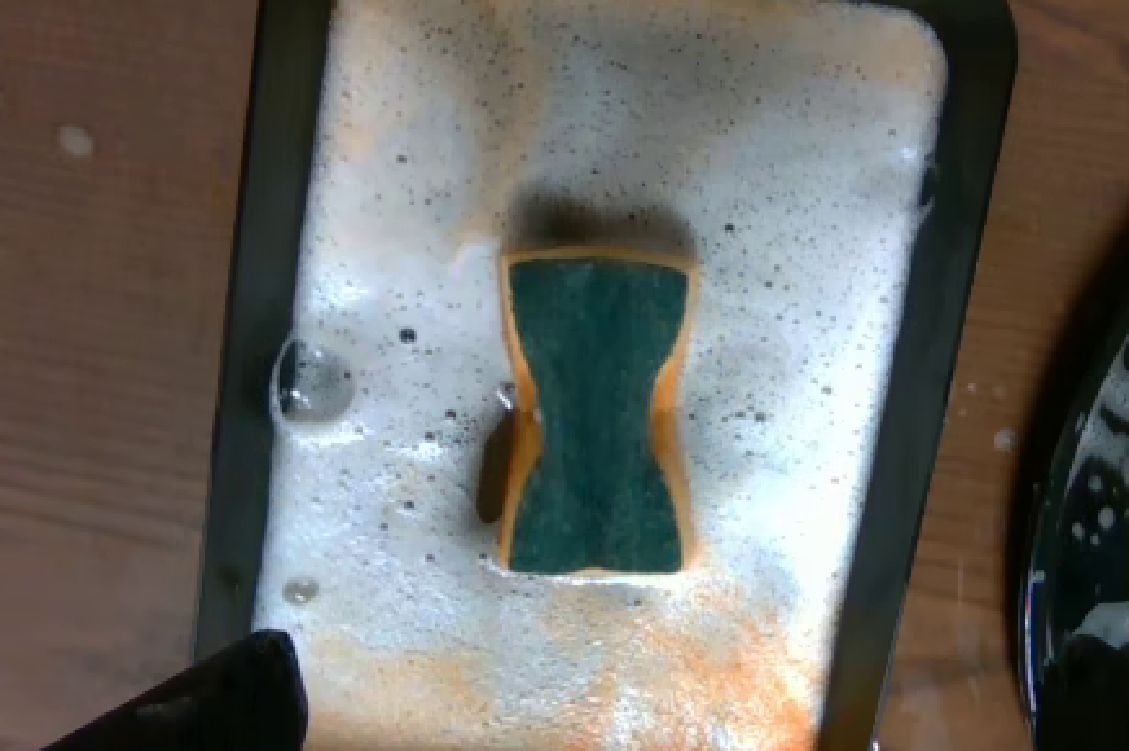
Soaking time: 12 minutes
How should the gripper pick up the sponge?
Gently, by its narrow middle.

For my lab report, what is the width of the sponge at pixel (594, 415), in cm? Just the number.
4.7

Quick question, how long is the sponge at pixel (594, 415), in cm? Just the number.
9.0

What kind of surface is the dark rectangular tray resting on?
The tray is resting on a brown wooden surface.

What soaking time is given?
The soaking time given is 12 minutes.

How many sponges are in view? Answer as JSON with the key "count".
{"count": 1}

